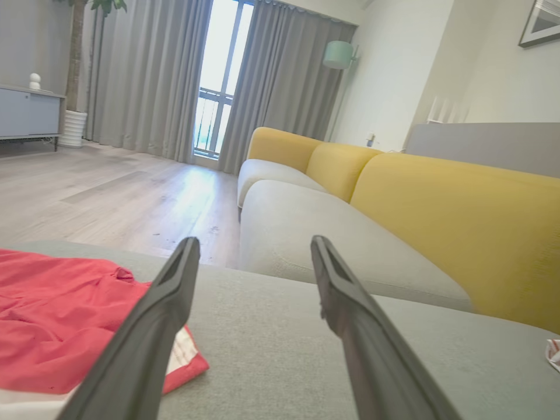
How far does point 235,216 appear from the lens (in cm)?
198.6

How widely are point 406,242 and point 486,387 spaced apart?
0.874 meters

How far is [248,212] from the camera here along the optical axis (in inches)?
49.29

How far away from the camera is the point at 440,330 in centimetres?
43.0

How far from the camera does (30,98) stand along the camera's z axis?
1924 millimetres

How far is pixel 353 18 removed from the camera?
11.066ft

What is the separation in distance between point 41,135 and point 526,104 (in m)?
3.196

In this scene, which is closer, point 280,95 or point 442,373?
point 442,373

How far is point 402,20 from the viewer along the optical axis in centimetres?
237.2

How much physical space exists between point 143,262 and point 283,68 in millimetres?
3541

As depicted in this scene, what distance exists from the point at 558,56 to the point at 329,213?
1322mm

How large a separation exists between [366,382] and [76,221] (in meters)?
1.538

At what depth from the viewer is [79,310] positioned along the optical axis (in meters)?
0.236

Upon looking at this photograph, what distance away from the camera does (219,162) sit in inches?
143.76

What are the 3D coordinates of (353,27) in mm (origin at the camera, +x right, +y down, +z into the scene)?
(849, -2136, 3466)

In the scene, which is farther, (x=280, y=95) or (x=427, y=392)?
(x=280, y=95)

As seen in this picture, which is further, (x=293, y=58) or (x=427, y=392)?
(x=293, y=58)

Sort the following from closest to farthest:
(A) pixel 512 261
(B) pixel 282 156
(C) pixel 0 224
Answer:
(A) pixel 512 261, (C) pixel 0 224, (B) pixel 282 156

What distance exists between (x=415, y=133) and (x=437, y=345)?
1.741 metres

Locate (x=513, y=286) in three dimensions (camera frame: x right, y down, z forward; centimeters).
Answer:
(57.3, 18.9, 72.7)

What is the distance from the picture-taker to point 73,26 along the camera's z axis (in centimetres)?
254.1

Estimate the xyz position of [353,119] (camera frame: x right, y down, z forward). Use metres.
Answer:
(0.716, -0.894, 2.932)

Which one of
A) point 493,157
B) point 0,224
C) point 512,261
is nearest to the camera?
point 512,261
